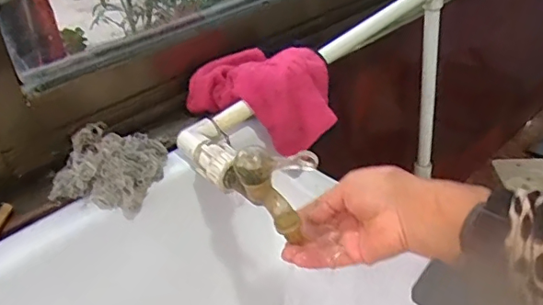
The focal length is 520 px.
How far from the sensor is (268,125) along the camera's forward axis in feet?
1.918

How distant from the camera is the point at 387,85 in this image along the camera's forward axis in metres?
1.148

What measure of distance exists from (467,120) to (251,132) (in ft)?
4.488

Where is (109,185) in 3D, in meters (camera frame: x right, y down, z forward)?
(-0.150, 0.030, 0.489)

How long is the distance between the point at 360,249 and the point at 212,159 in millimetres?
164

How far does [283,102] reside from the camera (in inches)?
22.81

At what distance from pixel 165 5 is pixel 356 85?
1149 millimetres

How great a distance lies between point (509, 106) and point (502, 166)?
834 millimetres

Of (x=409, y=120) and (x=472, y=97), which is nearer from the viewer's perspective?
(x=409, y=120)

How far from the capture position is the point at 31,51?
2.558m

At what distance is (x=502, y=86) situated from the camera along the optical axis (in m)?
1.802

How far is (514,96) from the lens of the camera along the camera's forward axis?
1797 mm

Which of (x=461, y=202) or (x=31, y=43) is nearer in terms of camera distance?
(x=461, y=202)

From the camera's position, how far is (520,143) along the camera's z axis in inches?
56.53

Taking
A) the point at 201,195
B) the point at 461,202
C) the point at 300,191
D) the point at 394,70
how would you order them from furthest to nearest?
the point at 394,70 → the point at 300,191 → the point at 201,195 → the point at 461,202

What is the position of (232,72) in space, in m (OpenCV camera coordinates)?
(-0.046, -0.095, 0.622)

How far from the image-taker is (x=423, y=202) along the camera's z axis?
0.408m

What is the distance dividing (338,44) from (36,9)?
2.241 meters

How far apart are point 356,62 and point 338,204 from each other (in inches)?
27.77

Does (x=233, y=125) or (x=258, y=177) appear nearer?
(x=258, y=177)

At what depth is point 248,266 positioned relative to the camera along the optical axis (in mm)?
660

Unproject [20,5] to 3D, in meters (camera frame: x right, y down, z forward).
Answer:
(-1.172, -0.690, 2.453)

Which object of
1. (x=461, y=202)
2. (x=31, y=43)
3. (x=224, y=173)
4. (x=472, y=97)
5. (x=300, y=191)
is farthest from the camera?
(x=31, y=43)
